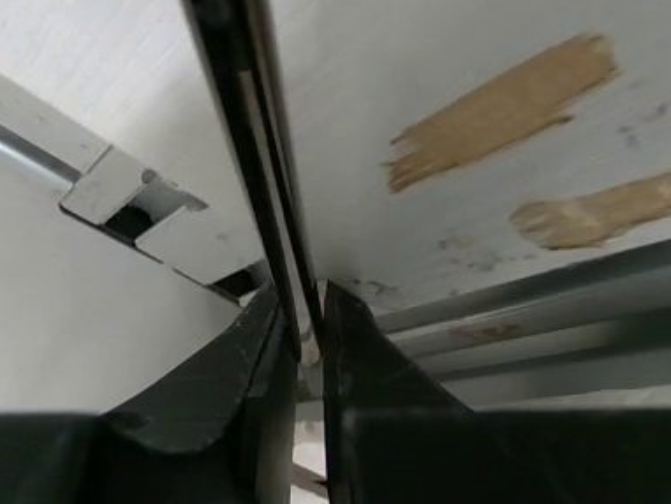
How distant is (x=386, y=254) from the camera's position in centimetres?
9.8

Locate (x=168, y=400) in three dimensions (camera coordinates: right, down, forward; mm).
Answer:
(-20, 17, 82)

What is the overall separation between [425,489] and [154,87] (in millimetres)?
59

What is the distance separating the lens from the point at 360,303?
0.120 metres

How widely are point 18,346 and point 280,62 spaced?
16.4 centimetres

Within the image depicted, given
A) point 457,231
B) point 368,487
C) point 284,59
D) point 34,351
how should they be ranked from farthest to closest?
point 34,351
point 457,231
point 284,59
point 368,487

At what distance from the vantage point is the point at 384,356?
0.097m

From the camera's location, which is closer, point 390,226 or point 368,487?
point 368,487

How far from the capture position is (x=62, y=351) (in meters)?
0.205

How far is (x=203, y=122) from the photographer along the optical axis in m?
0.080

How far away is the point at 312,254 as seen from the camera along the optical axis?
10.5 centimetres

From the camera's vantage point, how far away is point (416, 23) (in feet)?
0.194

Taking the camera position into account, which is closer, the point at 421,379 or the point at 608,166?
the point at 608,166

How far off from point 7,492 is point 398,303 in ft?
0.279

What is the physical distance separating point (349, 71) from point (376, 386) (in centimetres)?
3.9

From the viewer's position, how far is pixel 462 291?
0.334 feet

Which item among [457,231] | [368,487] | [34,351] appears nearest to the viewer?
[368,487]

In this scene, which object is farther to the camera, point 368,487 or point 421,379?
point 421,379

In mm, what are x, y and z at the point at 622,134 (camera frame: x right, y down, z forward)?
(27, -11, 64)

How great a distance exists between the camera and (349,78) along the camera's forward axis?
0.222ft

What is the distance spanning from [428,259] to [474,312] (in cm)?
5.2

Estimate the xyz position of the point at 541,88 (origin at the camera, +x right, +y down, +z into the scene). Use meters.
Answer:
(0.019, -0.015, 0.062)
